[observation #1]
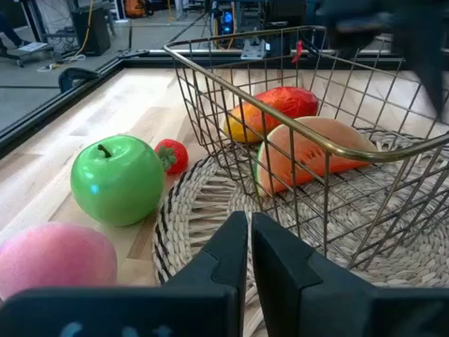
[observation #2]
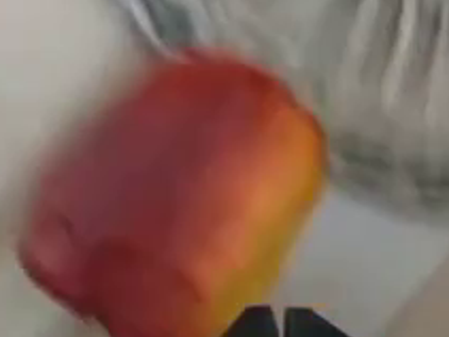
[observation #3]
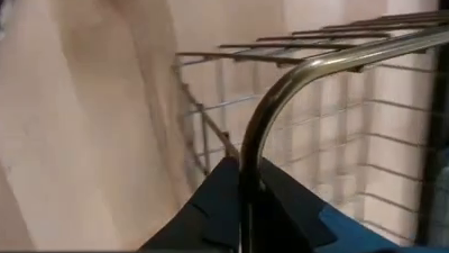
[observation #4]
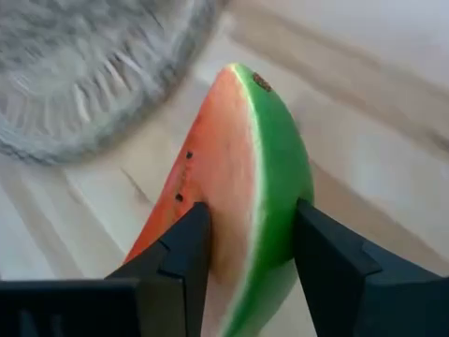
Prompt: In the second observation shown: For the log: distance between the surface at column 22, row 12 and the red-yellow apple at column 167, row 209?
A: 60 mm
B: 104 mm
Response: B

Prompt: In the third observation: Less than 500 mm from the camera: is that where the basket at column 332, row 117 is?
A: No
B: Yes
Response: B

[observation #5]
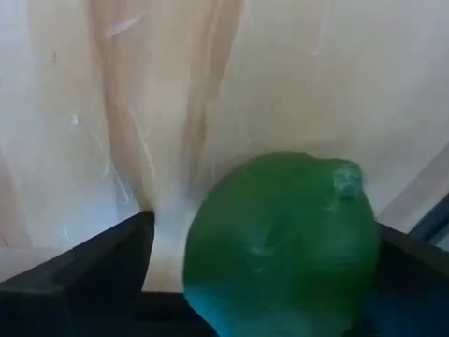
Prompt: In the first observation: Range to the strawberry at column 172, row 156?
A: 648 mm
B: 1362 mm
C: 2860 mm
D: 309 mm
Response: D

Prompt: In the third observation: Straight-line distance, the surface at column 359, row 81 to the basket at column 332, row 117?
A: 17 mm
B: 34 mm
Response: B

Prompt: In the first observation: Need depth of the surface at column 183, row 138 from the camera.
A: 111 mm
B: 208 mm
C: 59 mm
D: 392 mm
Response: D

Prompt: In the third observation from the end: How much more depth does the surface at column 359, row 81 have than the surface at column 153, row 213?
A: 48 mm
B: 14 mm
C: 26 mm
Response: A

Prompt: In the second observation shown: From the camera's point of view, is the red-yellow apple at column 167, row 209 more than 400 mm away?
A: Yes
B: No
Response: B

